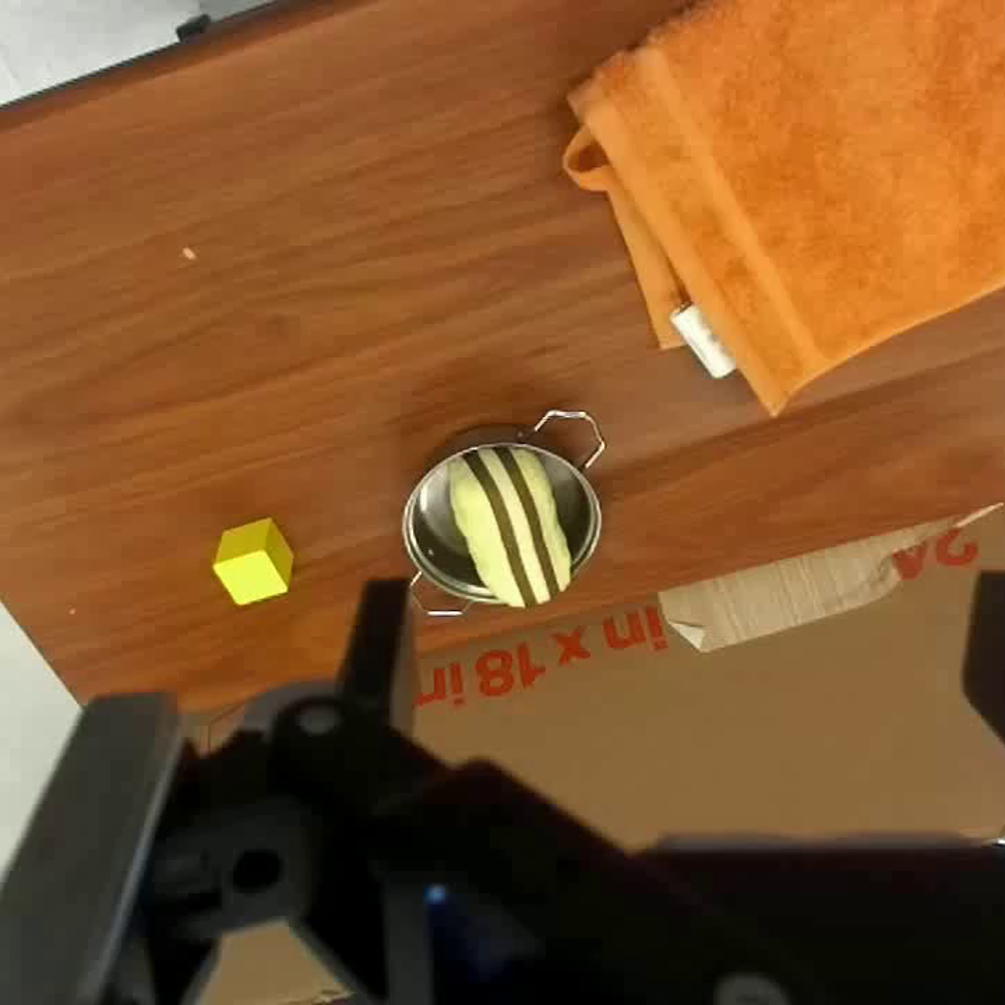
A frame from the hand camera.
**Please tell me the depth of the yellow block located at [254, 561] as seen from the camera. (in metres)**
0.529 metres

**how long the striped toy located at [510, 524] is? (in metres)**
0.084 metres

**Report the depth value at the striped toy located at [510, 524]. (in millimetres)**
486 millimetres

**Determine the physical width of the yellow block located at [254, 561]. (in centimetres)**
4.1 centimetres

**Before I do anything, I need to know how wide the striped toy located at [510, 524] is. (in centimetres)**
4.5 centimetres

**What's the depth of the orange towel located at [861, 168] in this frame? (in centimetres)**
42.9 centimetres

